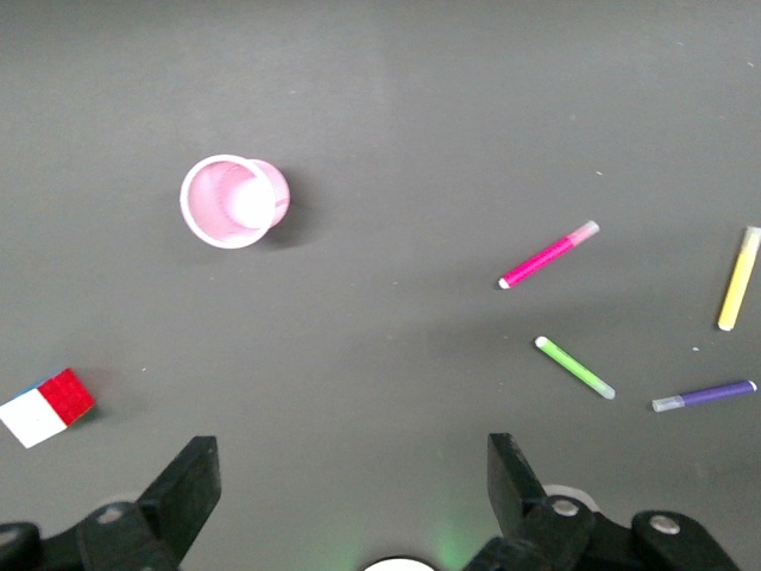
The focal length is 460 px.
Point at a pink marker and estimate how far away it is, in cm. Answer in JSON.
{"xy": [590, 228], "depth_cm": 55.5}
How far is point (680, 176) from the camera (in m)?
0.543
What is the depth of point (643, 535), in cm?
9.4
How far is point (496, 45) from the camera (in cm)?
50.2
